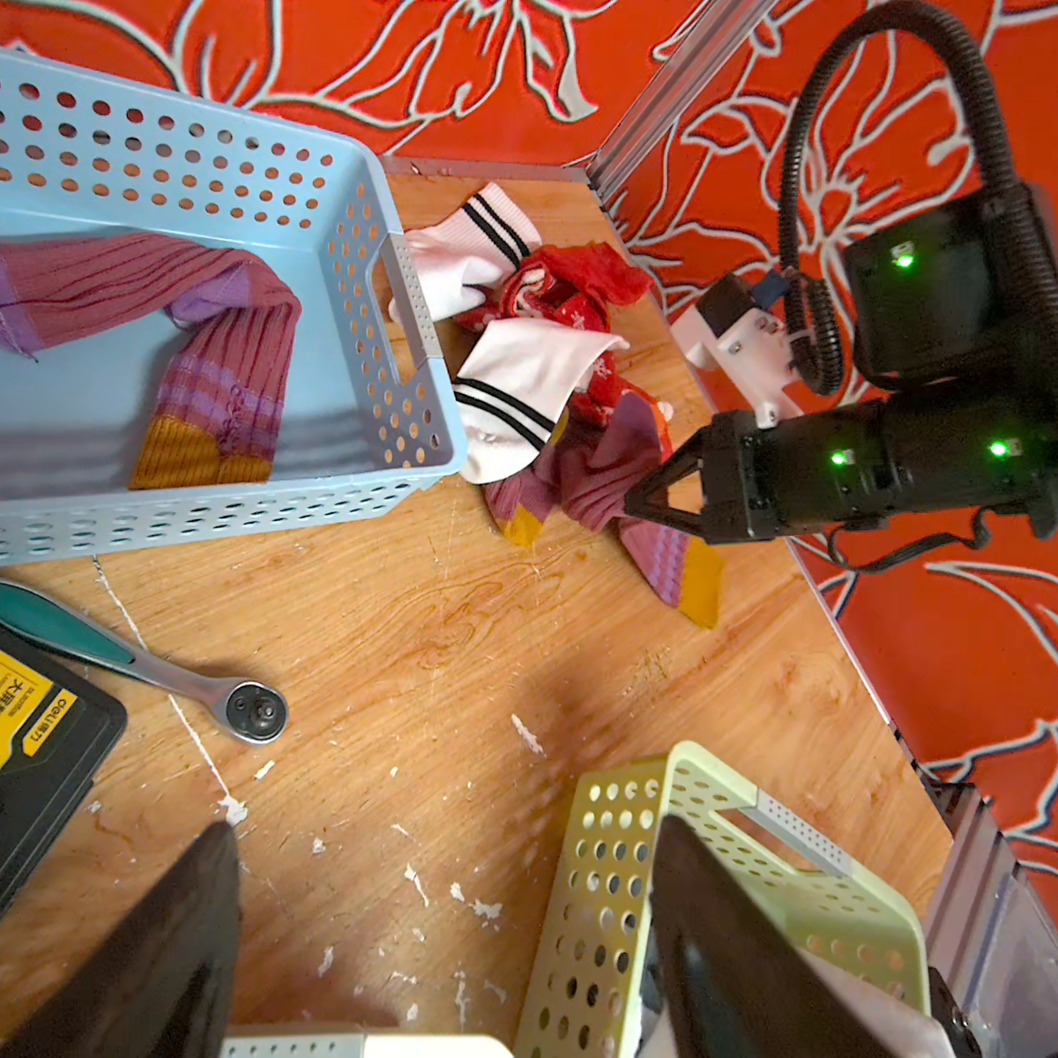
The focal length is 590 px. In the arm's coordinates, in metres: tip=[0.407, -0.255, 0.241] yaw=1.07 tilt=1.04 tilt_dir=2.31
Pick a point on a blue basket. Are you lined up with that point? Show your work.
Blue basket: pixel (42, 540)
Going straight down, the gripper lands at: (210, 850)
Gap right in the image ≈ -0.091 m
Gap up in the image ≈ 0.105 m
Image right, in the arm's axes = (cos(yaw), sin(yaw)) = (cos(1.07), sin(1.07)) = (0.480, 0.877)
Image up, in the arm's axes = (-sin(yaw), cos(yaw)) = (-0.877, 0.480)
Move = gap right × image right + gap up × image up = -0.091 × (0.480, 0.877) + 0.105 × (-0.877, 0.480) = (-0.136, -0.029) m
Goal = tip + move = (0.407, -0.255) + (-0.136, -0.029) = (0.271, -0.284) m
Length of the move = √((-0.136)² + (-0.029)²) = 0.139 m
Lined up (within 0.02 m)? 0.139 ≥ 0.02, so no
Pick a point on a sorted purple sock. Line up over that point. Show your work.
Sorted purple sock: pixel (98, 283)
Going straight down, the gripper lands at: (210, 850)
Gap right in the image ≈ -0.104 m
Gap up in the image ≈ 0.246 m
Image right, in the arm's axes = (cos(yaw), sin(yaw)) = (cos(1.07), sin(1.07)) = (0.480, 0.877)
Image up, in the arm's axes = (-sin(yaw), cos(yaw)) = (-0.877, 0.480)
Move = gap right × image right + gap up × image up = -0.104 × (0.480, 0.877) + 0.246 × (-0.877, 0.480) = (-0.266, 0.027) m
Goal = tip + move = (0.407, -0.255) + (-0.266, 0.027) = (0.141, -0.228) m
Length of the move = √((-0.266)² + 0.027²) = 0.267 m
Lined up before moving (within 0.02 m)? 0.267 ≥ 0.02, so no
